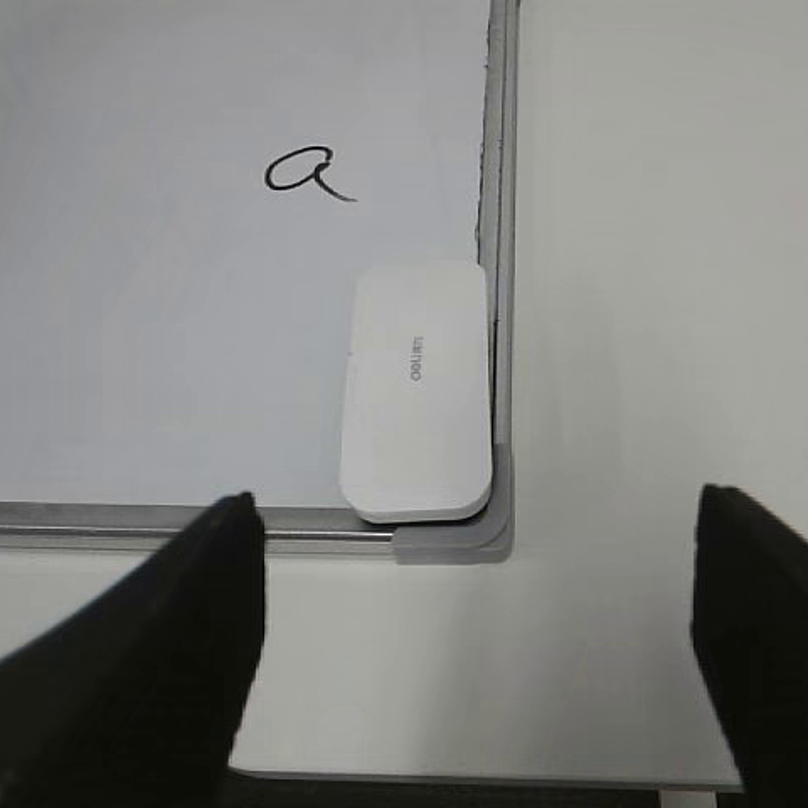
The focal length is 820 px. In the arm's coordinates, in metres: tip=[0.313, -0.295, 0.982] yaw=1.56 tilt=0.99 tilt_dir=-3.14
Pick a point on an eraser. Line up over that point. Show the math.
Eraser: pixel (421, 388)
Going straight down, the gripper lands at: (480, 756)
Error right in the picture ~ -0.022 m
Error up in the picture ~ 0.137 m
Picture right, in the arm's axes = (cos(yaw), sin(yaw)) = (cos(1.56), sin(1.56)) = (0.011, 1.000)
Picture up, in the arm's axes = (-sin(yaw), cos(yaw)) = (-1.000, 0.011)
Move = error right * picture right + error up * picture up = -0.022 * (0.011, 1.000) + 0.137 * (-1.000, 0.011) = (-0.137, -0.020) m
Target = tip + move = (0.313, -0.295) + (-0.137, -0.020) = (0.176, -0.315) m
Length of the move = sqrt((-0.137)**2 + (-0.020)**2) = 0.138 m
Lined up before the move (within 0.02 m)? 0.138 >= 0.02, so no
